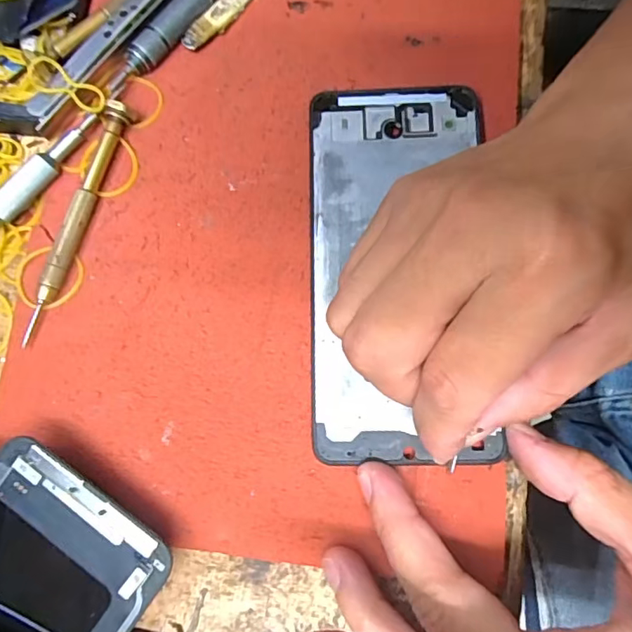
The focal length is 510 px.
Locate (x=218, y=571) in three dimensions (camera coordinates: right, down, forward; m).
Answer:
(-0.037, 0.097, 0.195)

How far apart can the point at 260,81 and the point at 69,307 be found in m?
0.131

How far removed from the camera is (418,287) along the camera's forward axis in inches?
5.83

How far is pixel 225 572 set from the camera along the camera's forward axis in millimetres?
195

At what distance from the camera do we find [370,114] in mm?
224

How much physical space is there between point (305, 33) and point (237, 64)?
3.5 cm

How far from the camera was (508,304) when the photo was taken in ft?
0.447

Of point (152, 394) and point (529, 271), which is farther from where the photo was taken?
point (152, 394)

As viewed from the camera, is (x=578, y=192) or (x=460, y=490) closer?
(x=578, y=192)

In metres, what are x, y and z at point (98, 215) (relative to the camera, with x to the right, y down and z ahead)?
(-0.095, -0.044, 0.224)

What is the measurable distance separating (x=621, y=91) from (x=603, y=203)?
64 millimetres

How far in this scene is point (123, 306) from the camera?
0.215 meters

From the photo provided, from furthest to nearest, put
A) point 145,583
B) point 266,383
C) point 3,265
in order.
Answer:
point 3,265 > point 266,383 > point 145,583

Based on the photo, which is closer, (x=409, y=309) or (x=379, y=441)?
(x=409, y=309)

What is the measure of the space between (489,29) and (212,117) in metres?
0.131

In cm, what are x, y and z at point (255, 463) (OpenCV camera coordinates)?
(-2.3, 5.7, 19.8)

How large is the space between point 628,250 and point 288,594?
163 millimetres

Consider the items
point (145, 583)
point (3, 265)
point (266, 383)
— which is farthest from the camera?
point (3, 265)

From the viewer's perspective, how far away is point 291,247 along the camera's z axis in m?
0.217

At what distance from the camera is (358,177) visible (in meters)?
0.217

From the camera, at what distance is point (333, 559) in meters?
0.181

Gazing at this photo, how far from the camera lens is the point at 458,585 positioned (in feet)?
0.511

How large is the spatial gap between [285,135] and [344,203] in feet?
0.147
